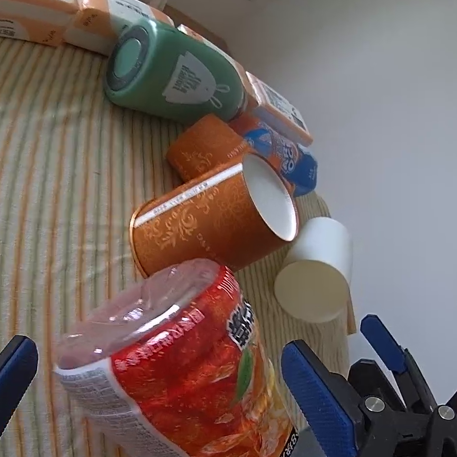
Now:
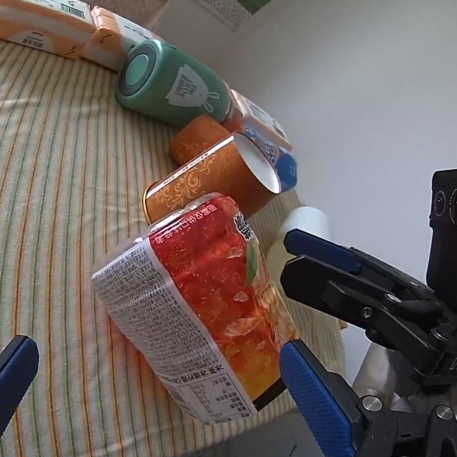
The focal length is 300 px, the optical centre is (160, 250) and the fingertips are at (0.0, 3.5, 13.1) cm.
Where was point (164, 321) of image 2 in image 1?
[132, 438]
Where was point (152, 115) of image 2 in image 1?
[148, 111]
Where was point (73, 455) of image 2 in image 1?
out of view
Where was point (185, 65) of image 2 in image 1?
[186, 53]
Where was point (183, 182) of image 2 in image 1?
[176, 218]
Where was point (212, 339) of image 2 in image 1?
[186, 455]
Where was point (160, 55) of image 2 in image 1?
[154, 42]
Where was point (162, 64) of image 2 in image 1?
[156, 53]
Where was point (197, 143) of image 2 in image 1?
[200, 153]
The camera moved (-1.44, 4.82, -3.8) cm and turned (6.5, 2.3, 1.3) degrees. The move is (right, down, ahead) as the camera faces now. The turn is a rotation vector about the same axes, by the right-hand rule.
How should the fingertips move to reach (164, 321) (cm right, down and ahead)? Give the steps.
In image 1: (132, 438)
Lens distortion: too large to triangulate
Depth ≈ 12.6 cm
Right of the camera = (x - centre x) * depth / focal length = (164 - 160) * 12.6 / 300 = 0.2 cm
Down from the camera = (y - centre y) * depth / focal length = (321 - 250) * 12.6 / 300 = 3.0 cm
Offset = (right, down, depth) - fingertips = (0.2, 3.0, 12.6) - (0.0, 3.5, 13.1) = (0.2, -0.5, -0.5) cm
Between the fingers? yes
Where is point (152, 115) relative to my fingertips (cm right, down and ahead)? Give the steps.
In image 1: (148, 111)
Lens distortion: too large to triangulate
Depth ≈ 27.4 cm
Right of the camera ≈ -0.7 cm
Down from the camera ≈ -13.4 cm
Offset = (right, down, depth) - fingertips = (-0.7, -13.4, 27.4) - (0.0, 3.5, 13.1) = (-0.7, -16.9, 14.3) cm
Between the fingers? no
